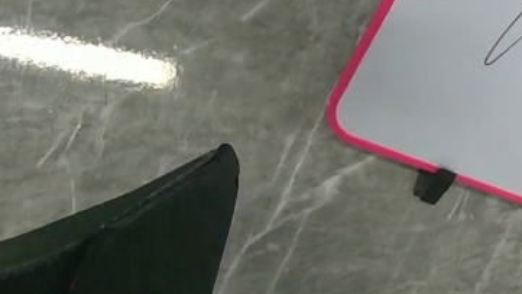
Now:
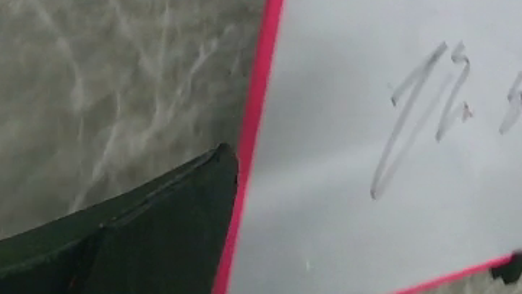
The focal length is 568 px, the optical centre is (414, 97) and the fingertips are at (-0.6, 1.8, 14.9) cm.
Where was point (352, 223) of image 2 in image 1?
[461, 77]
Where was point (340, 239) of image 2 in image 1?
[448, 87]
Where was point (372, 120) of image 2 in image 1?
out of view
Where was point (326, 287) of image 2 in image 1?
[421, 128]
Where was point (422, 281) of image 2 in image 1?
[501, 186]
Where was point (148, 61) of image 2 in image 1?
out of view
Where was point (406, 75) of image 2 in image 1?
out of view
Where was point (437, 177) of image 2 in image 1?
out of view
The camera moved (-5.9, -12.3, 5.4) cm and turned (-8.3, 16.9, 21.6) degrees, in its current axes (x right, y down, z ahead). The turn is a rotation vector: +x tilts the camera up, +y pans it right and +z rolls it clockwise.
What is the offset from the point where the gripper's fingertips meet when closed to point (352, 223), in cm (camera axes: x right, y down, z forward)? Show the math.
In image 1: (461, 77)
Lens distortion: small
Without the rotation = (461, 77) rotated by (8.3, -16.9, -21.6) degrees = (267, 9)
Disparity in y = 9 - 223 = -214 px
Pixels from centre = 9 - 97 = -88 px
Depth = (focal length * move down - pixels from centre * move ahead) / disparity = (568 * (-12.3) - (-88) * 5.4) / (-214) = (-6986.4 - (-475.2)) / (-214) = -6511.2 / (-214) = 30.4 cm
Right of the camera = (x - centre x) * depth / focal length = (352 - 414) * 30.4 / 568 = -3.3 cm
Down from the camera = (y - centre y) * depth / focal length = (223 - 97) * 30.4 / 568 = 6.7 cm
From the fingertips = (right, down, depth) - fingertips = (-3.3, 6.7, 30.4) - (-0.6, 1.8, 14.9) = (-2.7, 4.9, 15.5) cm
Would closing now pinch that exact spot? no
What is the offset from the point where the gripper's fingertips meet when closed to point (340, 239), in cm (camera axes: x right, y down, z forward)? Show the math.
In image 1: (448, 87)
Lens distortion: small
Without the rotation = (448, 87) rotated by (8.3, -16.9, -21.6) degrees = (259, 24)
Disparity in y = 24 - 239 = -215 px
Pixels from centre = 24 - 97 = -73 px
Depth = (focal length * move down - pixels from centre * move ahead) / disparity = (568 * (-12.3) - (-73) * 5.4) / (-215) = (-6986.4 - (-394.2)) / (-215) = -6592.2 / (-215) = 30.7 cm
Right of the camera = (x - centre x) * depth / focal length = (340 - 414) * 30.7 / 568 = -4.0 cm
Down from the camera = (y - centre y) * depth / focal length = (239 - 97) * 30.7 / 568 = 7.7 cm
From the fingertips = (right, down, depth) - fingertips = (-4.0, 7.7, 30.7) - (-0.6, 1.8, 14.9) = (-3.4, 5.9, 15.8) cm
Would closing now pinch that exact spot? no
